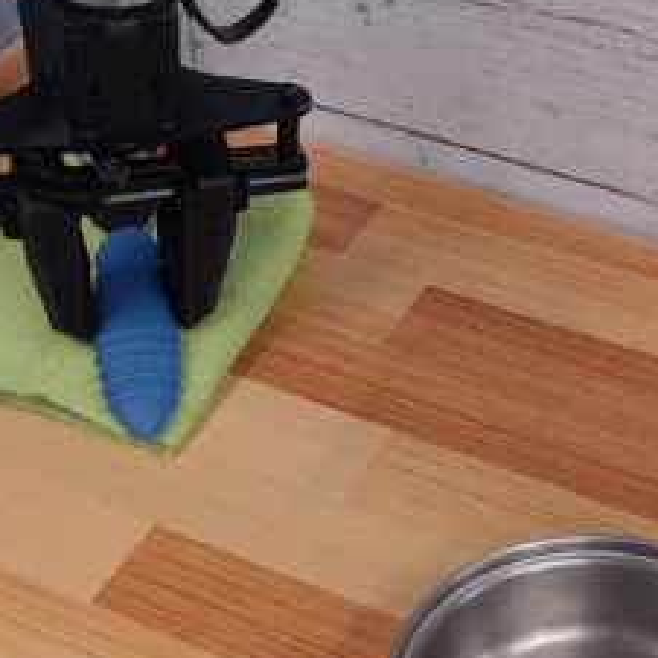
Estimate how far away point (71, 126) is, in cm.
44.9
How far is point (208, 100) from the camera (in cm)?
47.1
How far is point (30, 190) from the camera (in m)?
0.461
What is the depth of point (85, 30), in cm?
43.0
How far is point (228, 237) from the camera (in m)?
0.484
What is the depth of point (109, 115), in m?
0.449
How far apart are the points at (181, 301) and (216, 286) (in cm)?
1.4
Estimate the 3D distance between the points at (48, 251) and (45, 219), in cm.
1.1
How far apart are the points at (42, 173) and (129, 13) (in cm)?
5.9
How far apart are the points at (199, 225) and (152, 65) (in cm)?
5.1
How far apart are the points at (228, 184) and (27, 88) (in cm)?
5.9
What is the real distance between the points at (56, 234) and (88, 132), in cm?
3.0
